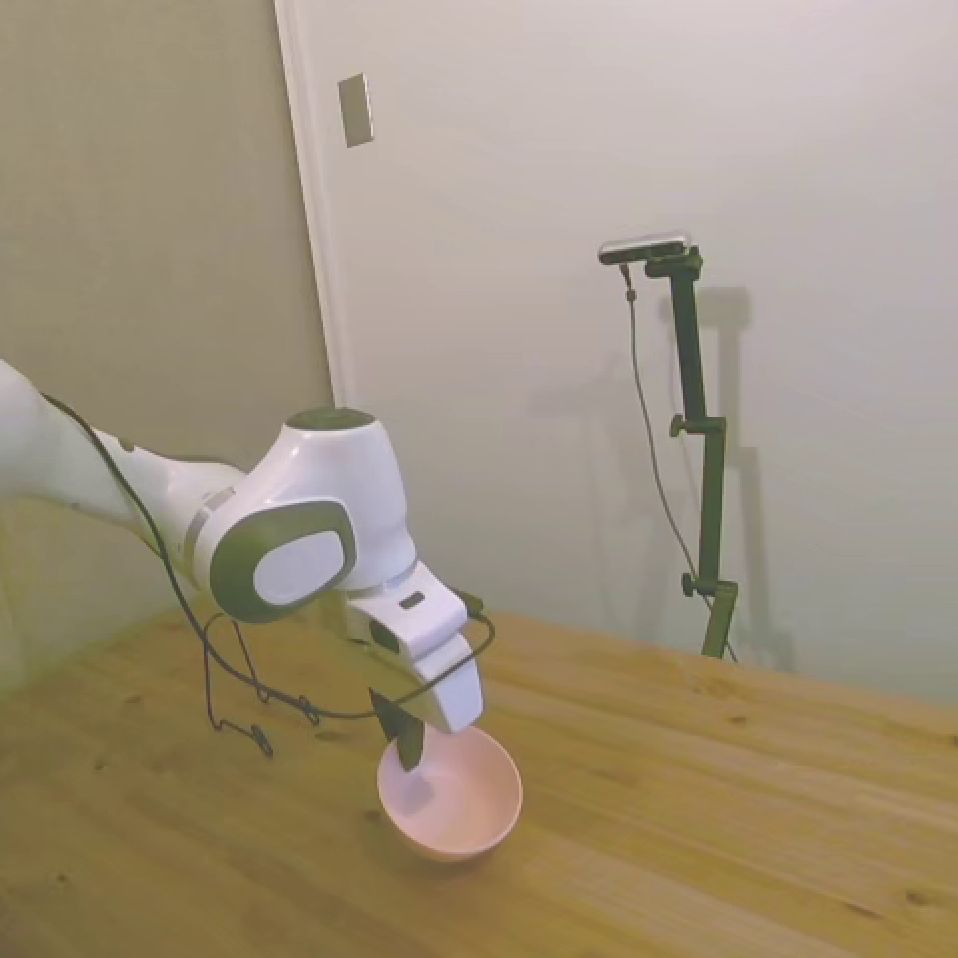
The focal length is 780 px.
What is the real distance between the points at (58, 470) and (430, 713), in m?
0.334
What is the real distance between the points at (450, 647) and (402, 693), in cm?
7.4
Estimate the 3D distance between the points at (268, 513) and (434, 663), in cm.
17.3
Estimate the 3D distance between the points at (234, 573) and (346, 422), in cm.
13.7
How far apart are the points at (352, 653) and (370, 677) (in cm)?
2.7
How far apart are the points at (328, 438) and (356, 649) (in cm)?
21.5
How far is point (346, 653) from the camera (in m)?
0.702
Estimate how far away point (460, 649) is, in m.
0.605
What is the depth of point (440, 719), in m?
0.611
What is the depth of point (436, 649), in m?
0.599
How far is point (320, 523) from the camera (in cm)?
54.9
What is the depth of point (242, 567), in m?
0.528
